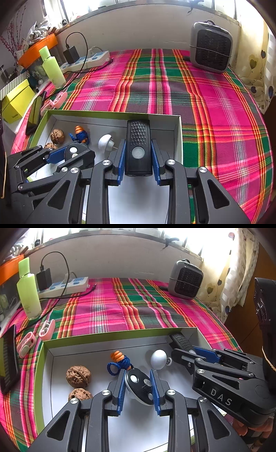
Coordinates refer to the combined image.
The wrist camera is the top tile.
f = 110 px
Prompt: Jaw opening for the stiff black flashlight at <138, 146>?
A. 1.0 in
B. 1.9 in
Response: A.

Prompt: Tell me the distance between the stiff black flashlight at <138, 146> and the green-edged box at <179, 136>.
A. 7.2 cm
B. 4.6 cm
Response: B.

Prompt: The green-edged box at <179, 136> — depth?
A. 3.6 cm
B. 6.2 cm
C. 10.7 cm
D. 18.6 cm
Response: C.

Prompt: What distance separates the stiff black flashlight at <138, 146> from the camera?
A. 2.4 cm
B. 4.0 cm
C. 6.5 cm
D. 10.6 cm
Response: D.

